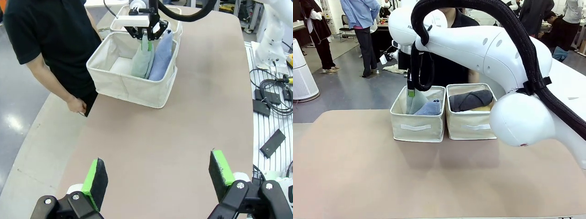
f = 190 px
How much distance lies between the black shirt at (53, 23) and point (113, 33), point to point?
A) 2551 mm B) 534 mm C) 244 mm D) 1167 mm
C
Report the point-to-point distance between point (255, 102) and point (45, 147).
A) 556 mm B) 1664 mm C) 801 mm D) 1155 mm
B
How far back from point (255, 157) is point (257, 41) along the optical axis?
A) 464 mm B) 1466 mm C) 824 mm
B
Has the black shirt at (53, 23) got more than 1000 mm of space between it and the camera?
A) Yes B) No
B
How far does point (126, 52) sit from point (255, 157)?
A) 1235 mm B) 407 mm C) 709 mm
C
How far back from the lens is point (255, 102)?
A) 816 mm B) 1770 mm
A
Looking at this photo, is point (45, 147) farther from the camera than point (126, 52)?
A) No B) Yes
B
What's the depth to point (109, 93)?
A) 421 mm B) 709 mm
B
